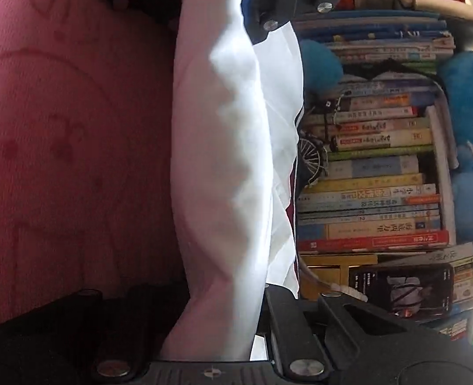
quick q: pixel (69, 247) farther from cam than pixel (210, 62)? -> yes
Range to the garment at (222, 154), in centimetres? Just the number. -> 7.4
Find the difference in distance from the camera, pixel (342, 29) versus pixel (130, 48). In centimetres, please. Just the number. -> 30.0
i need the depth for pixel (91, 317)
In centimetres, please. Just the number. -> 7.3
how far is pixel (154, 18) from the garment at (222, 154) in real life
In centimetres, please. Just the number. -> 11.4
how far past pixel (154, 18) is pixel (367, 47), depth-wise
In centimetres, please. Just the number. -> 27.5
